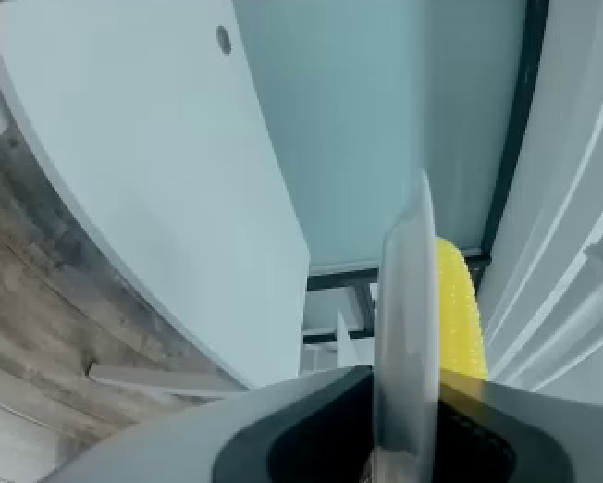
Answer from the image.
the surface at (319, 78) to the surface at (169, 169) straight line (m): 0.78
depth of the surface at (302, 4) (m): 0.77
depth to the surface at (235, 306) (m): 0.54
viewer distance to the surface at (293, 87) (m): 0.99
closer: the surface at (332, 130) or the surface at (335, 63): surface at (335, 63)
the surface at (169, 169) distance to camera (m): 0.40
distance camera to the surface at (319, 78) (m): 0.95
range the surface at (335, 63) to the surface at (293, 87) (m): 0.18
